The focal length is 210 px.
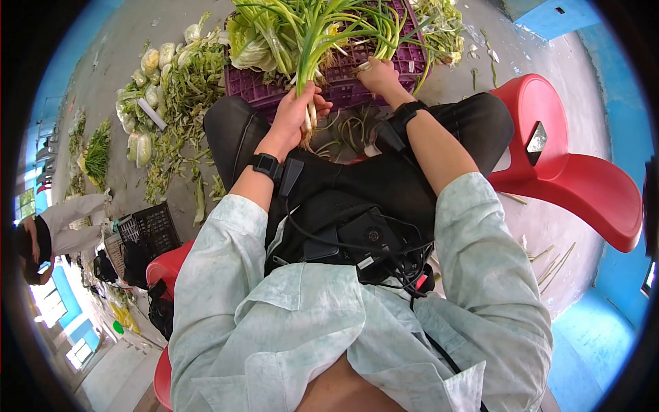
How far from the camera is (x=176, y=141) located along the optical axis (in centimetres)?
88.8

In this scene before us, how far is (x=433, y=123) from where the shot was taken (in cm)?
28.7

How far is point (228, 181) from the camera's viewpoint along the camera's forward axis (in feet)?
1.326

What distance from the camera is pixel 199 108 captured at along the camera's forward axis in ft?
2.618

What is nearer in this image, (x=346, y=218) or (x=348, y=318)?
(x=348, y=318)

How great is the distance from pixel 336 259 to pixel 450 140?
0.251 meters

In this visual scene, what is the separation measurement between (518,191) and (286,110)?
833 mm

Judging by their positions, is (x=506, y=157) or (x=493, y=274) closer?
(x=493, y=274)

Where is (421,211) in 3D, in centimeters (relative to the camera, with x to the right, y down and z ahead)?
(14.1, 0.3, 34.0)

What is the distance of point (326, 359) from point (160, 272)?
2.781 ft

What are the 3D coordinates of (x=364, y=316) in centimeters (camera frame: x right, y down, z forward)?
(2.7, 10.7, 19.3)

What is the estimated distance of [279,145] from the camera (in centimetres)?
35.4

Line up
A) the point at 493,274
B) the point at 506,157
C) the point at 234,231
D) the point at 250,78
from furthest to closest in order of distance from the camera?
the point at 506,157 > the point at 250,78 > the point at 234,231 > the point at 493,274

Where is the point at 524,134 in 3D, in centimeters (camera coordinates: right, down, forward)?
(56.7, -22.8, 42.1)

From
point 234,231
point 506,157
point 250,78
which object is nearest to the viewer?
point 234,231

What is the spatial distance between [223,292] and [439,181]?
344 millimetres

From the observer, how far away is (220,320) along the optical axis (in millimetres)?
202

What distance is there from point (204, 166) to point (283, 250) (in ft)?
2.969

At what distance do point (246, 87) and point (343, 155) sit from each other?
503 millimetres

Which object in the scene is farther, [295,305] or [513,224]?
[513,224]

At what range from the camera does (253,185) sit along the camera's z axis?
1.079 feet

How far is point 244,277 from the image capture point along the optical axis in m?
0.298

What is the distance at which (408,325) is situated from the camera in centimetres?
18.8
